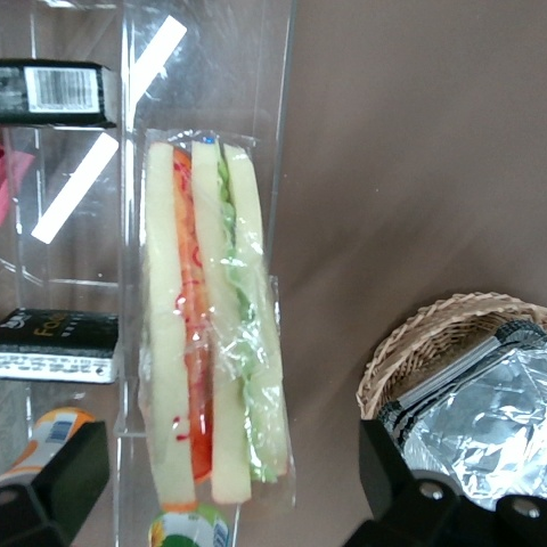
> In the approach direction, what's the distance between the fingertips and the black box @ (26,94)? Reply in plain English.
Along the tool axis, the black box @ (26,94) sits beyond the tool tip by 0.067 m.
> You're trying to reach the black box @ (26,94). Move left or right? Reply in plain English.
Relative to the gripper, the black box @ (26,94) is on the left.
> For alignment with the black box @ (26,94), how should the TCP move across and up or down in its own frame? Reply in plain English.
The sideways and vertical offset from the gripper's axis to the black box @ (26,94) is 0.103 m left and 0.131 m up.
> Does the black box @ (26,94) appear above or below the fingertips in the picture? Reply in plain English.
In the picture, the black box @ (26,94) is above the fingertips.
